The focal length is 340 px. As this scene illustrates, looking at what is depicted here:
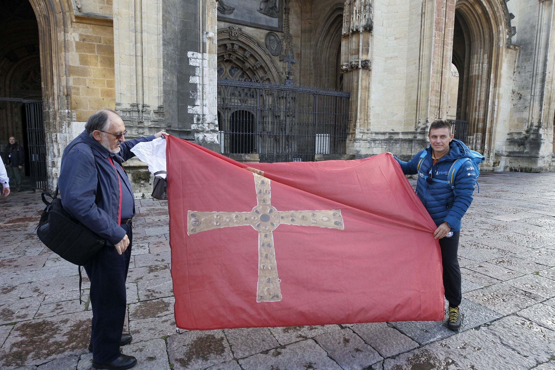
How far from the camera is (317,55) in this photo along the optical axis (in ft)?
57.8

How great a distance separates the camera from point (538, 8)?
1631cm

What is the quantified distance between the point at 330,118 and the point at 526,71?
10746 millimetres

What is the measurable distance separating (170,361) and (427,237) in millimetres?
2073

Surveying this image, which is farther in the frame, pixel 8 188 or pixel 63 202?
pixel 8 188

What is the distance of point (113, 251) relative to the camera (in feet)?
6.78

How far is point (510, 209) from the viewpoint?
738cm

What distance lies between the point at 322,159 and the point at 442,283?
10.9 m

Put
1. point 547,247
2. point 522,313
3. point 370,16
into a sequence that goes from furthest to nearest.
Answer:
point 370,16
point 547,247
point 522,313

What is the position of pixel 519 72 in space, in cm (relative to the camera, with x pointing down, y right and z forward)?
(-563, 1211, 1702)

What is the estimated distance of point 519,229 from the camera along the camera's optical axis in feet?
18.8

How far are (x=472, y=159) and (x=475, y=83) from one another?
16851 mm

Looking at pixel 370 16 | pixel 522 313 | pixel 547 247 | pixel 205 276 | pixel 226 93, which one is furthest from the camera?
pixel 226 93

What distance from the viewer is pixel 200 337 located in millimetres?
2557

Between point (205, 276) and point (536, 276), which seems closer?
point (205, 276)

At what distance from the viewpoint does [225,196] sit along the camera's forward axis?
250 centimetres

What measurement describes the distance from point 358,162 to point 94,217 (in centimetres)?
210

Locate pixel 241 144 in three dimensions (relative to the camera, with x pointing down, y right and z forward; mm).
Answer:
(-1734, -1560, 14625)

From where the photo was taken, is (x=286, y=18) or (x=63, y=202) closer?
(x=63, y=202)

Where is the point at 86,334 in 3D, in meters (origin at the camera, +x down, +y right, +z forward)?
(1.13, -1.44, 2.57)

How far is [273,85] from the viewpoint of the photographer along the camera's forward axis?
12680 mm

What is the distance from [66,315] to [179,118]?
23.5 feet

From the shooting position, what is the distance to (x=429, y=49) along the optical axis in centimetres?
1261
